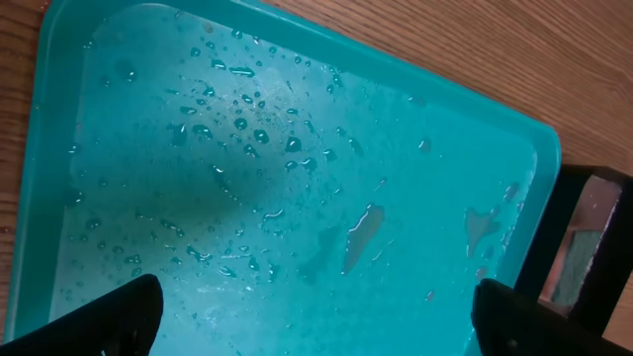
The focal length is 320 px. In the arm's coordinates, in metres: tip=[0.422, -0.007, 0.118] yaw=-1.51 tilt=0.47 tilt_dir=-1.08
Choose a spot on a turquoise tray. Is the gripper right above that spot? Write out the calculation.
Turquoise tray: at (262, 166)
Spot straight below the gripper: (236, 185)
Error right in the image ≈ 0.017 m
Error up in the image ≈ 0.011 m
Image right, in the arm's axes = (cos(yaw), sin(yaw)) = (cos(-1.51), sin(-1.51)) = (0.061, -0.998)
Image up, in the arm's axes = (-sin(yaw), cos(yaw)) = (0.998, 0.061)
Move = error right × image right + error up × image up = 0.017 × (0.061, -0.998) + 0.011 × (0.998, 0.061) = (0.012, -0.016) m
New position = tip + move = (0.422, -0.007) + (0.012, -0.016) = (0.434, -0.023) m
Length of the move = √(0.012² + (-0.016)²) = 0.02000 m
Lined up (within 0.02 m)? 0.02000 ≥ 0.02, so no
